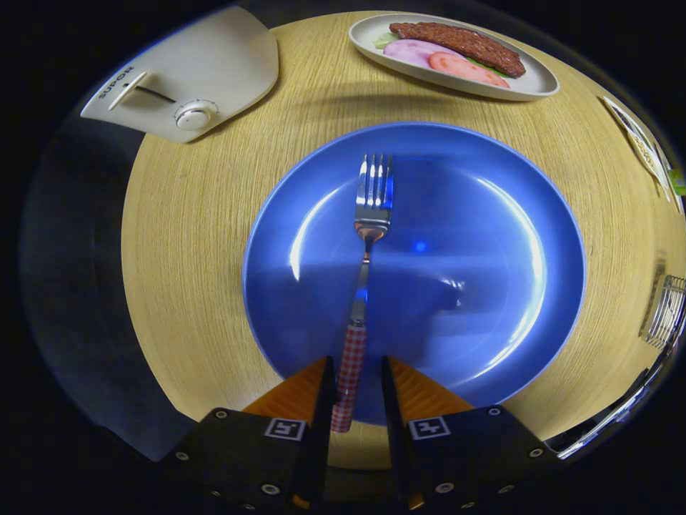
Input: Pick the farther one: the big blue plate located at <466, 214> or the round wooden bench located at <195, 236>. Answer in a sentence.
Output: Comparing the big blue plate located at <466, 214> with the round wooden bench located at <195, 236>, the object at greater depth is the round wooden bench.
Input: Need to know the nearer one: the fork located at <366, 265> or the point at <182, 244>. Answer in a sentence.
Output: Between the fork located at <366, 265> and the point at <182, 244>, the one more in the foreground is the fork located at <366, 265>.
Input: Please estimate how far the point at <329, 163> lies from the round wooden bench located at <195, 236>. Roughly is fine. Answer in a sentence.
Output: The distance separating the point at <329, 163> and the round wooden bench located at <195, 236> is roughly 14 cm.
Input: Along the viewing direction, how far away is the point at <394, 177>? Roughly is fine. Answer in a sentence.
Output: The distance between the lens and the point at <394, 177> is 13 cm.
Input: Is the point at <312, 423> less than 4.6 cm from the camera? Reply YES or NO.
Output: NO
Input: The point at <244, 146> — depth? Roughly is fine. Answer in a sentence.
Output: The point at <244, 146> appears at a camera distance of 16 cm.
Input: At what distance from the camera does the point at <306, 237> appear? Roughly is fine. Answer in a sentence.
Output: The camera's distance to the point at <306, 237> comes out to 15 cm.
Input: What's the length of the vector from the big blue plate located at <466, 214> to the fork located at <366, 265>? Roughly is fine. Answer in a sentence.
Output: The vector from the big blue plate located at <466, 214> to the fork located at <366, 265> has a length of 7 cm.
